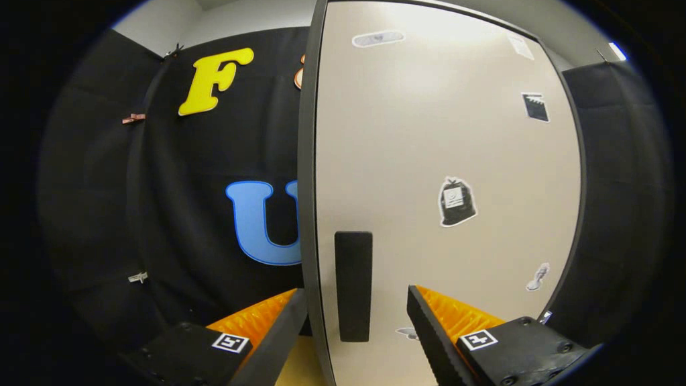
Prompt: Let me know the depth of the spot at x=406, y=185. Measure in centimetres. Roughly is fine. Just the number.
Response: 19

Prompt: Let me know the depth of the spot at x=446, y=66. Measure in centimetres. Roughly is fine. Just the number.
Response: 17

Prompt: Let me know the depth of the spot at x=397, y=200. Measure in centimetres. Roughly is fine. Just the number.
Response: 19

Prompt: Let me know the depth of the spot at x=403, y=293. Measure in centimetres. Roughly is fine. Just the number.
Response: 20

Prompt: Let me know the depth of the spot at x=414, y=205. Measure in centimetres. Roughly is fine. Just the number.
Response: 19

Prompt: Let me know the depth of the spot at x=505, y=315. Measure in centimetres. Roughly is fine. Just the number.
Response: 19

